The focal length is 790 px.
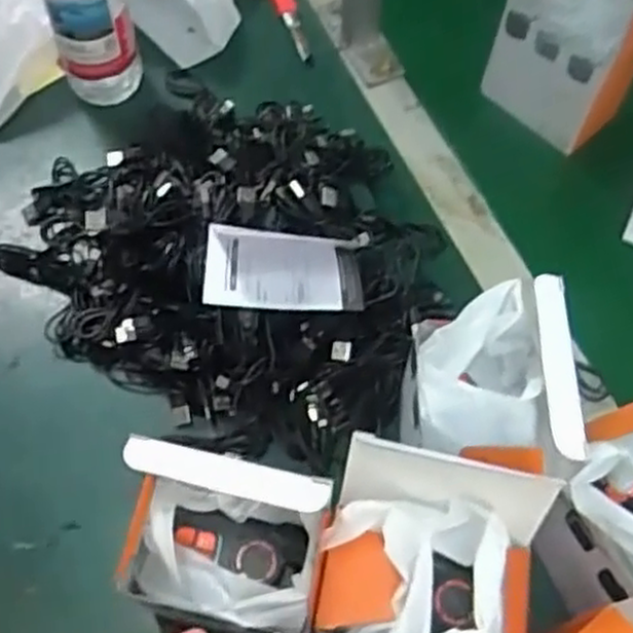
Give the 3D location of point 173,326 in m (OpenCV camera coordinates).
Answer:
(-0.098, 0.007, 0.534)

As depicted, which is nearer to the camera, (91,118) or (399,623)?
(399,623)

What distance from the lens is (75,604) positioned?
0.50m

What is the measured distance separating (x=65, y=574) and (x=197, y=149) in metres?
0.34

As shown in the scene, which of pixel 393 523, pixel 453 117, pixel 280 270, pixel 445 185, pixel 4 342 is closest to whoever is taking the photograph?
pixel 393 523

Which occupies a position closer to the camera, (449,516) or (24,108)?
(449,516)

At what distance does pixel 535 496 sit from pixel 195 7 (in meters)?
0.51

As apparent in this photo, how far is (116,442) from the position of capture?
1.773 feet

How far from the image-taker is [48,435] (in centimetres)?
54.0

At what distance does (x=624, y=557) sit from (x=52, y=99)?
57.4cm

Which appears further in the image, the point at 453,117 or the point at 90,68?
the point at 453,117

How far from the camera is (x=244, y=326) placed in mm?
512

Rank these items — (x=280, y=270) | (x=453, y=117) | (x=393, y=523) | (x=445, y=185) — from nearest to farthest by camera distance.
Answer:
1. (x=393, y=523)
2. (x=280, y=270)
3. (x=445, y=185)
4. (x=453, y=117)

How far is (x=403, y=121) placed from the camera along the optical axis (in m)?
0.67

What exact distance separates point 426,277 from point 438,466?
9.61 inches

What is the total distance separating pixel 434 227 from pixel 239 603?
0.35 meters

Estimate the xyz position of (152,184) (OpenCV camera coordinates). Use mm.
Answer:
(-117, -94, 553)

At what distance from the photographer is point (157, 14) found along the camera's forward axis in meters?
0.69

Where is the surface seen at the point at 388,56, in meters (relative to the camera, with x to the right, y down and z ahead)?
(0.065, -0.232, 0.693)

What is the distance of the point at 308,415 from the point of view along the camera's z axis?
0.54m

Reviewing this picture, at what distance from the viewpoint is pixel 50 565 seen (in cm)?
50.2

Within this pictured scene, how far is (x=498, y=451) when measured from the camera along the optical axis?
1.275ft

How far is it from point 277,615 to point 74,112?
0.48m
